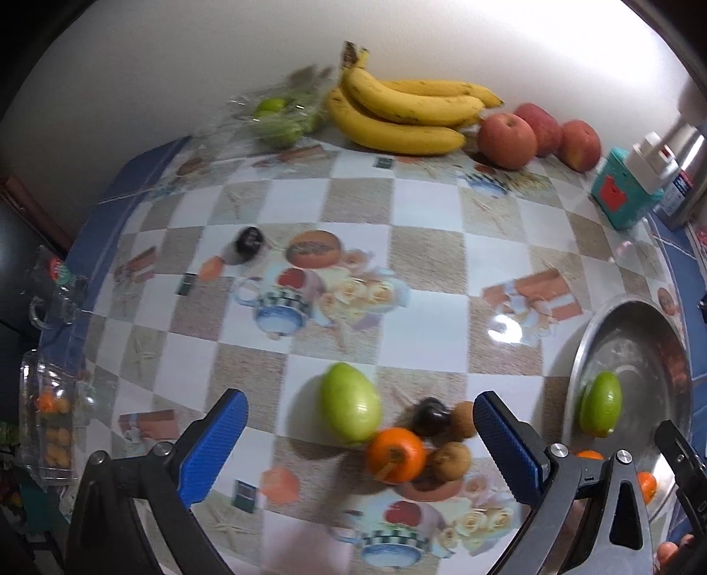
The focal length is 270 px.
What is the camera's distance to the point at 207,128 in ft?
0.94

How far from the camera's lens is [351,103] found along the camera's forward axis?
252 mm

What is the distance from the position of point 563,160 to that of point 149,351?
1.889 feet

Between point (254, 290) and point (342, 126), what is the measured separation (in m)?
0.21

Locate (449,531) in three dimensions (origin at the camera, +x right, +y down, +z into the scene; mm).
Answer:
(66, 158, 139)

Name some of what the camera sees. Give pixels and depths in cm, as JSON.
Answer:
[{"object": "green mango", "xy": [349, 409], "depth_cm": 15.0}, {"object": "tangerine", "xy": [396, 454], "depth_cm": 14.1}, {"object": "lone dark cherry", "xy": [250, 241], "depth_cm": 22.1}, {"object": "bowl", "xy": [588, 336], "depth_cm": 14.9}]

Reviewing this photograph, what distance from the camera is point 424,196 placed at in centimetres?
24.4

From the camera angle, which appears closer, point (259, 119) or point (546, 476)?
point (546, 476)

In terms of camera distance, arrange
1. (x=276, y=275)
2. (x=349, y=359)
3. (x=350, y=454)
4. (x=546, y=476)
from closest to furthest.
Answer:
(x=546, y=476) < (x=350, y=454) < (x=349, y=359) < (x=276, y=275)

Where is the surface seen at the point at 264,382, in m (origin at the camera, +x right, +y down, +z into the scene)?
(-0.072, 0.054, 0.194)

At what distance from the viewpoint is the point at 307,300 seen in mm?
216

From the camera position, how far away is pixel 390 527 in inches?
5.71

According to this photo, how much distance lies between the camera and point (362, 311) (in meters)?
0.21

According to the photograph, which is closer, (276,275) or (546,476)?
(546,476)

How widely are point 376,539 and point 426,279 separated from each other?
0.20 m

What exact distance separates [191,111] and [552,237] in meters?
0.61

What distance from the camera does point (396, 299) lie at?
20.9 cm

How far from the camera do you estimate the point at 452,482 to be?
15.5cm
